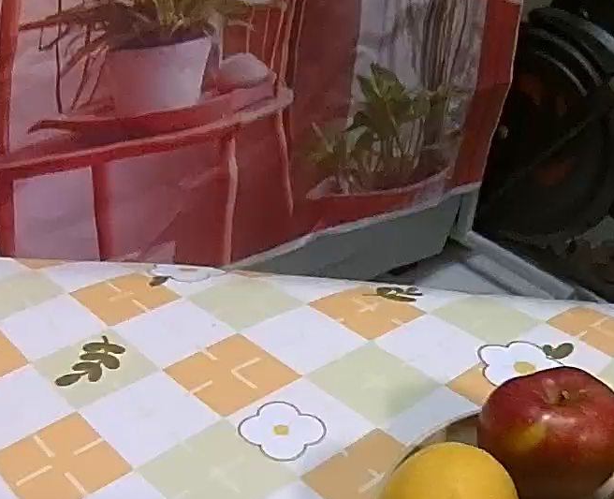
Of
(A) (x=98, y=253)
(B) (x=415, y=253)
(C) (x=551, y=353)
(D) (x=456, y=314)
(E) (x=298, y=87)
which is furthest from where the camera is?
(B) (x=415, y=253)

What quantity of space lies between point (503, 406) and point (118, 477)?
18.1 centimetres

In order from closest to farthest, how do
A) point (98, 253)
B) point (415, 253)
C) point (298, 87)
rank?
point (98, 253) < point (298, 87) < point (415, 253)

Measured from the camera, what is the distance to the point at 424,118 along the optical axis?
3.857 feet

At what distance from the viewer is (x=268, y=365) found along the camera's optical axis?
15.36 inches

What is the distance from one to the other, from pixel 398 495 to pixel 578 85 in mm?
1164

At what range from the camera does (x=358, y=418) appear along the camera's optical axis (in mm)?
355

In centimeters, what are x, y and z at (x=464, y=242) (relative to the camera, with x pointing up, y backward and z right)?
(2.0, -143.0, 32.3)

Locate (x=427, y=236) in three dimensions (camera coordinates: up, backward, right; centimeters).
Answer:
(2.8, -137.8, 23.5)

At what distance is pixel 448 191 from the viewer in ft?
4.313

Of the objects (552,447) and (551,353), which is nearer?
(552,447)

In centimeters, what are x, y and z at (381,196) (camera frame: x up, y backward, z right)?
(9.2, -119.5, 12.4)

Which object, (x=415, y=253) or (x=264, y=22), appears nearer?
(x=264, y=22)

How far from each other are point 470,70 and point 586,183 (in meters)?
0.332

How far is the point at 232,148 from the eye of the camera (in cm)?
94.2

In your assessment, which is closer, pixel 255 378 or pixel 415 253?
pixel 255 378

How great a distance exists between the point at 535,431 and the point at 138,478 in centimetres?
18.3

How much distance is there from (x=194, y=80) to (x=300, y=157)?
0.236m

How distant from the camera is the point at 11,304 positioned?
0.434m

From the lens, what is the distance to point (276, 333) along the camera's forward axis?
1.372 ft

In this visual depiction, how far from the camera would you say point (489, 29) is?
1.172 m

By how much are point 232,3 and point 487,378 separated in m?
0.624

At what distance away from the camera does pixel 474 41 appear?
45.81 inches
